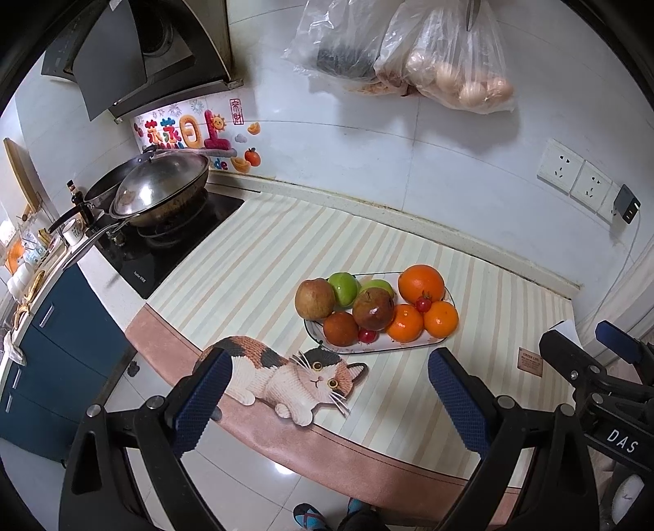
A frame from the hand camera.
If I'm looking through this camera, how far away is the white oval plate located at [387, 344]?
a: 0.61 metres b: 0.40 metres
b
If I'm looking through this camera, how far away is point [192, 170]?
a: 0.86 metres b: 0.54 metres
b
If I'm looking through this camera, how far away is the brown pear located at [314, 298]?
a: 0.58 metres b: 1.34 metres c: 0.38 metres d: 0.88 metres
c
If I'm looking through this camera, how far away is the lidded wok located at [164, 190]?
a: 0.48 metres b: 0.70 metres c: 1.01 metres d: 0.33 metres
a
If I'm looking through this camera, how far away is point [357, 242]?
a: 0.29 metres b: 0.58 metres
b
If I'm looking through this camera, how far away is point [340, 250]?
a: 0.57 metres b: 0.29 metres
a
